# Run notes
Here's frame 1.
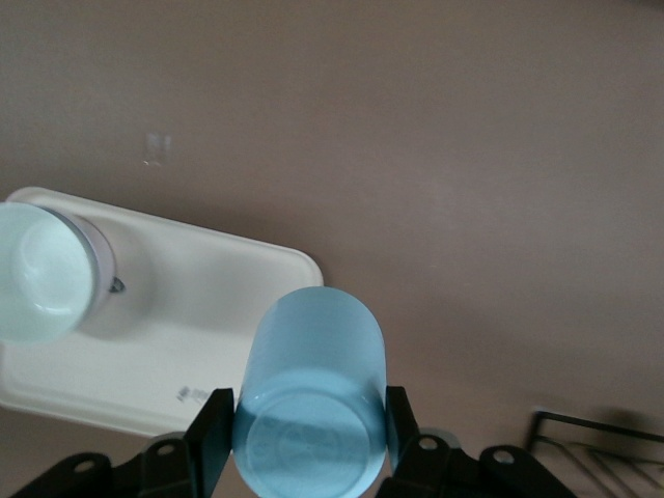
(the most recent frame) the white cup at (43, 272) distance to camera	372 millimetres
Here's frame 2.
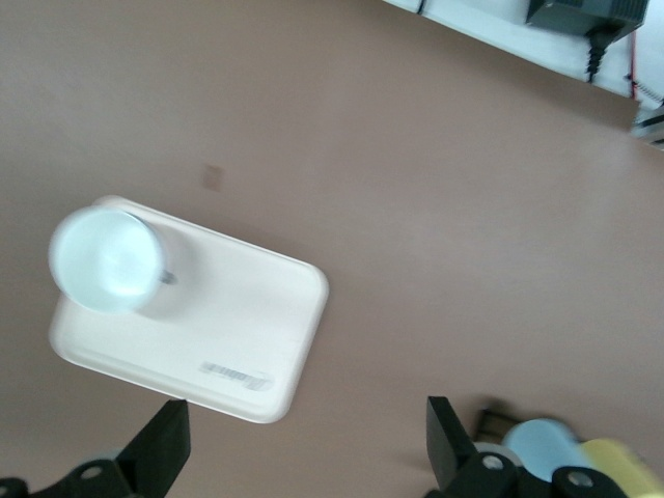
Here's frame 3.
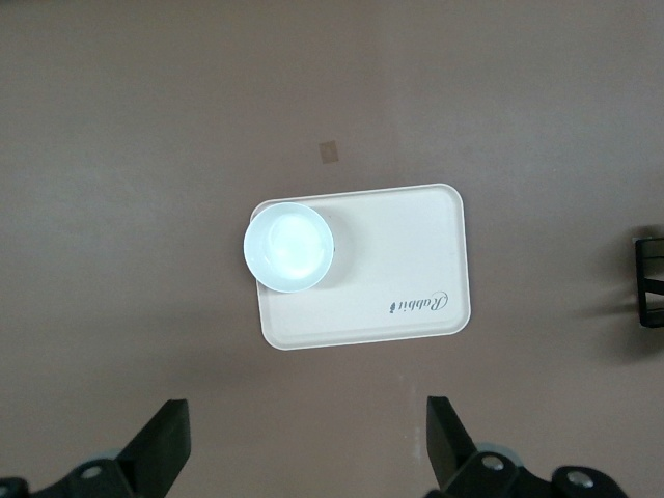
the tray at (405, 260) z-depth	587 millimetres
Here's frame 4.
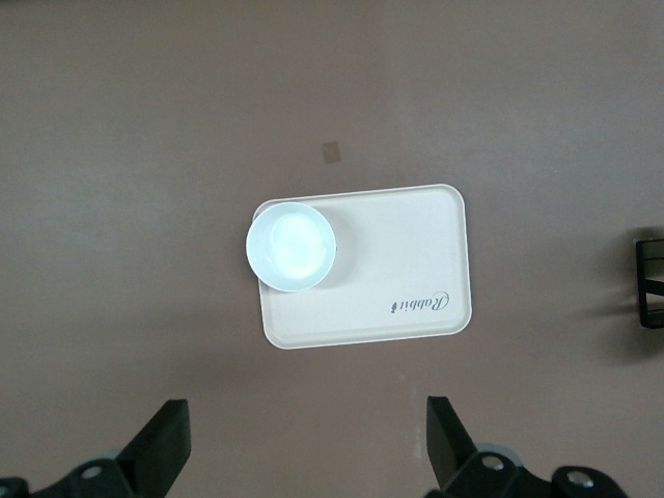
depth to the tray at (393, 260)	590 millimetres
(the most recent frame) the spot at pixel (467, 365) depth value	600 millimetres
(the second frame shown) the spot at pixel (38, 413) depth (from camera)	522 millimetres
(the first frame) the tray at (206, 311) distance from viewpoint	396 millimetres
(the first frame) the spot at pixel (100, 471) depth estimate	103 millimetres
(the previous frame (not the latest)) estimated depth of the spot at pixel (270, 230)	564 millimetres
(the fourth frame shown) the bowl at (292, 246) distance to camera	573 millimetres
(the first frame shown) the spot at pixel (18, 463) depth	414 millimetres
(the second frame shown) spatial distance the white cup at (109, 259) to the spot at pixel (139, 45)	269 millimetres
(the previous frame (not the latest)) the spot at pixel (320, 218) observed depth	545 millimetres
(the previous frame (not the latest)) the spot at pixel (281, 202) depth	544 millimetres
